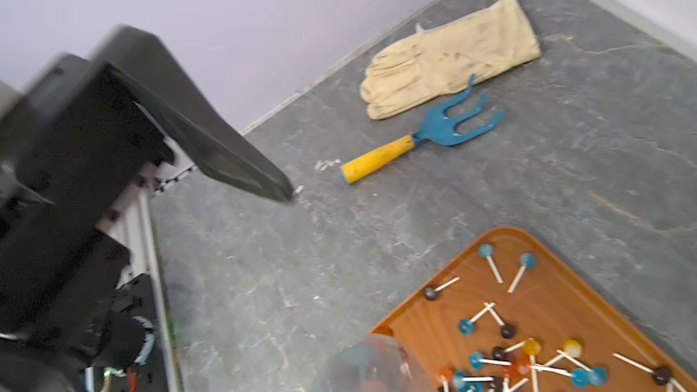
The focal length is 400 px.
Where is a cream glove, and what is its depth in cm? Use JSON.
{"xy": [424, 68], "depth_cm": 57.8}
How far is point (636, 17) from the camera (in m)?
0.511
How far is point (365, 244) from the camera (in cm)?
49.2
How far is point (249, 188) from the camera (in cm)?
16.6
